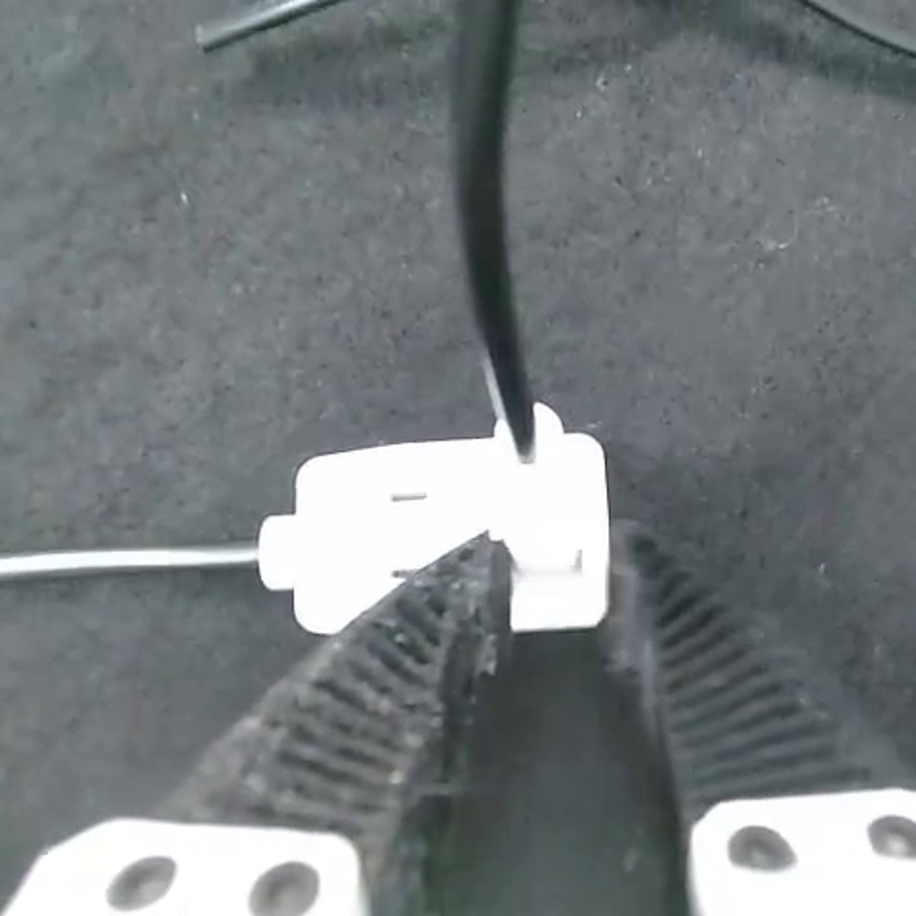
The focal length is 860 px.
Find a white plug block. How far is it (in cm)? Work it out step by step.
Position in the image: (382, 510)
Edge pixels: (263, 523), (607, 516)
Size in pixels = √((607 - 263)² + (523 - 516)²) = 344 px
Real size ≈ 5.5 cm
Depth = focal length · real size / size in pixels = 860 · 5.5 / 344 = 13.8 cm
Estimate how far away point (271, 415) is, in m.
0.153
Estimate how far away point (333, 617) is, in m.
0.136
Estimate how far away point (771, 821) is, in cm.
7.6
